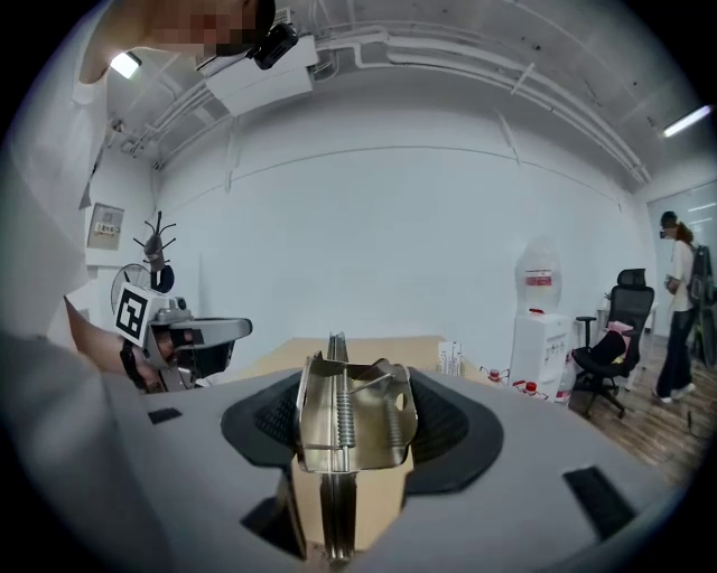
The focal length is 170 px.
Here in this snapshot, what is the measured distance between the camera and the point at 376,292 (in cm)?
110.4

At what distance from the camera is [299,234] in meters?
1.158

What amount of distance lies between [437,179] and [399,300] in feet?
3.030

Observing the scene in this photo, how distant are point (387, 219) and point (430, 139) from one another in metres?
0.831

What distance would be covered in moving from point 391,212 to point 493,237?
0.766 m

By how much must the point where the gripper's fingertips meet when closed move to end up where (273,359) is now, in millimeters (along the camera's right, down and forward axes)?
(-432, 323, 655)

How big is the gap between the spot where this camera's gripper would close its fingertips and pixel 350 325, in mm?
1042

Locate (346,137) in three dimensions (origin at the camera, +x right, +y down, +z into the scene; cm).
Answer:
(-11.5, -121.9, 112.0)

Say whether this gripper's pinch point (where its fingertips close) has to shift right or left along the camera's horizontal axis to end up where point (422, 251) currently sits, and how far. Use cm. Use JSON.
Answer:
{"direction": "right", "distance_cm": 41.8}

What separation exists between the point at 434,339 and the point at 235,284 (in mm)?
1561

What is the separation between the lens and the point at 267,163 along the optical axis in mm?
1195

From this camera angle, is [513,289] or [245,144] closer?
[513,289]

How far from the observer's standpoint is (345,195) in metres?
1.121

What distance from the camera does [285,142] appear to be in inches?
46.40

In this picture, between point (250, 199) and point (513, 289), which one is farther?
point (250, 199)

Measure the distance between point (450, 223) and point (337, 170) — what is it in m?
0.910

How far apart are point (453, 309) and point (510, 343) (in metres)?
0.581

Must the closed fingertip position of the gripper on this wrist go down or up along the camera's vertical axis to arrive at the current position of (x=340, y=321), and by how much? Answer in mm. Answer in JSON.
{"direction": "down", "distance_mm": 194}

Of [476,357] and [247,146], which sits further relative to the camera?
[247,146]

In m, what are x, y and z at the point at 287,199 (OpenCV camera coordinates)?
(-0.569, -0.667, 1.170)

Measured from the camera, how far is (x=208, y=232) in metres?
1.266

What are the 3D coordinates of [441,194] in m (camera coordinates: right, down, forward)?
(0.577, -0.652, 1.050)

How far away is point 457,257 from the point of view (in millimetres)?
1045

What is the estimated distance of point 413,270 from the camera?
1078 mm

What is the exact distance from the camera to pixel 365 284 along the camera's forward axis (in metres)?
1.111
